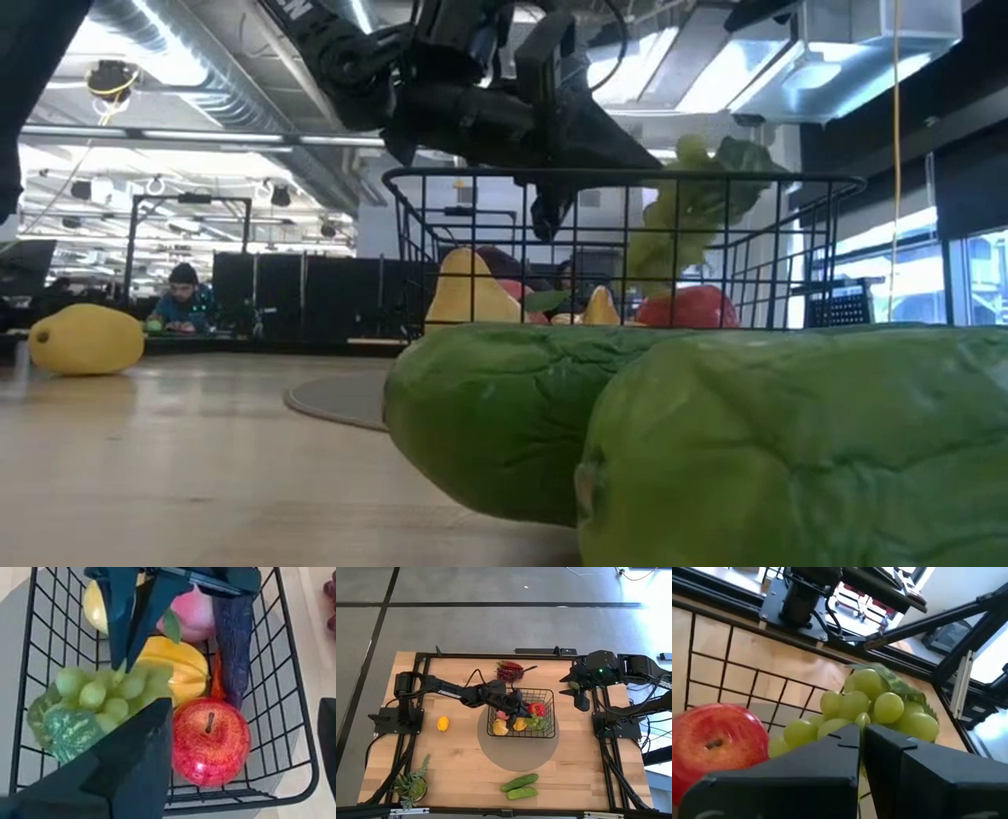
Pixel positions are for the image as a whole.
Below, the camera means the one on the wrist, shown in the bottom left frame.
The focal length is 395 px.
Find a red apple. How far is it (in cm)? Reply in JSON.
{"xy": [209, 739], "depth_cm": 34.2}
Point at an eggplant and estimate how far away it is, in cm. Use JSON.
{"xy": [229, 617], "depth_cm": 38.5}
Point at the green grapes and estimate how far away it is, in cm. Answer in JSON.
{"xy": [96, 691], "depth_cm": 26.1}
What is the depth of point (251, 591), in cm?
32.0
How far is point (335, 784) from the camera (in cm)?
9.3
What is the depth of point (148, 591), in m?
0.275
